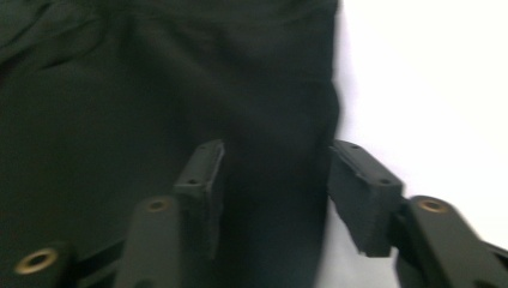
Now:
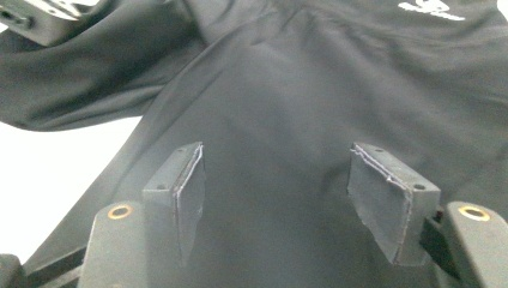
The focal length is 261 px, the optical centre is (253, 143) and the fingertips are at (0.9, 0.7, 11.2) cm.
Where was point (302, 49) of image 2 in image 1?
[120, 59]
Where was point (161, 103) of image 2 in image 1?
out of view
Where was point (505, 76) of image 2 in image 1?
[317, 51]
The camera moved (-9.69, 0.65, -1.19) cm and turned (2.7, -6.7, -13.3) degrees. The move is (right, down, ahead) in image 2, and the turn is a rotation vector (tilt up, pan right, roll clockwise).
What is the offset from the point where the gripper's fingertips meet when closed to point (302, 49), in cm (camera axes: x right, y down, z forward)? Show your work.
Same point in image 1: (120, 59)
Lens distortion: small
Corrected for the turn = (120, 59) rotated by (-2.7, 6.7, 13.3) degrees = (178, 53)
Shift in x = 178 − 302 = -124 px
Pixels from centre = 178 − 253 = -75 px
Depth = (focal length × move right − pixels from centre × move ahead) ÷ shift = (261 × (-9.69) − (-75) × (-1.19)) ÷ (-124) = (-2529.09 − 89.25) ÷ (-124) = -2618.34 ÷ (-124) = 21.1 cm
Right of the camera = (x − centre x) × depth ÷ focal length = (302 − 253) × 21.1 ÷ 261 = 4.0 cm
Down from the camera = (y − centre y) × depth ÷ focal length = (49 − 143) × 21.1 ÷ 261 = -7.6 cm
From the fingertips = (right, down, depth) − fingertips = (4.0, -7.6, 21.1) − (0.9, 0.7, 11.2) = (3.1, -8.3, 9.9) cm
If I closed now, would that point be between the fingertips? no
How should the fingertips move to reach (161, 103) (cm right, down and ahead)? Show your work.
Same point in image 1: out of view, so can't triangulate
Estimated depth ≈ 18.4 cm
Right of the camera = (x − centre x) × depth ÷ focal length = (161 − 253) × 18.4 ÷ 261 = -6.5 cm
Down from the camera = (y − centre y) × depth ÷ focal length = (103 − 143) × 18.4 ÷ 261 = -2.8 cm
From the fingertips = (right, down, depth) − fingertips = (-6.5, -2.8, 18.4) − (0.9, 0.7, 11.2) = (-7.4, -3.5, 7.2) cm
If I closed now, would that point be between the fingertips? no
